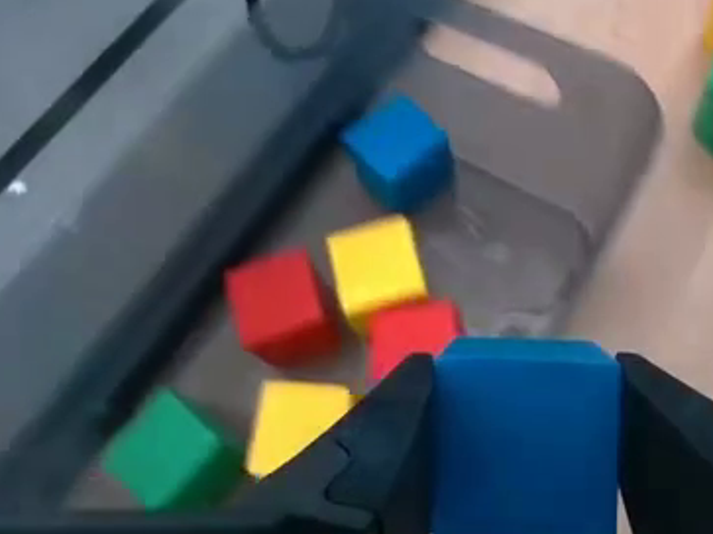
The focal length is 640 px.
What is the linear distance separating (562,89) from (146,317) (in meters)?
0.17

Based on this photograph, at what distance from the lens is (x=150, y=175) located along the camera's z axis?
0.23 metres

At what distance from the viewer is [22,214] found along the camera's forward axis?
4.782ft

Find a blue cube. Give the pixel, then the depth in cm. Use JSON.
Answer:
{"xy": [523, 438], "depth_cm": 9.5}

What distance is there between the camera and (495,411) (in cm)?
9.5

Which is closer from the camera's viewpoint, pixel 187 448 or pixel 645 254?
pixel 187 448

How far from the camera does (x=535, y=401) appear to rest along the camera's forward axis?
9.4 centimetres

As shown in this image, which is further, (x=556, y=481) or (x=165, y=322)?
(x=165, y=322)

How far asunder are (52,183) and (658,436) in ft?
5.13

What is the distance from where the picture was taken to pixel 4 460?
0.23 meters

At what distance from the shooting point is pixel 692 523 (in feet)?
0.22

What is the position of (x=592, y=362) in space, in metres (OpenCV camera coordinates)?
(0.036, 0.014, 0.092)

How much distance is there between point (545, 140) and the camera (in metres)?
0.23

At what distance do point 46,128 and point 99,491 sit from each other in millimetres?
1475

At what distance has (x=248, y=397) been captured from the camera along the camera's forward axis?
25.2 cm

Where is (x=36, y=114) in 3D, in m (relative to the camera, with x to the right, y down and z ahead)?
(-0.705, -0.341, 1.572)

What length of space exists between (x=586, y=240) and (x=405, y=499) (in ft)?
0.64
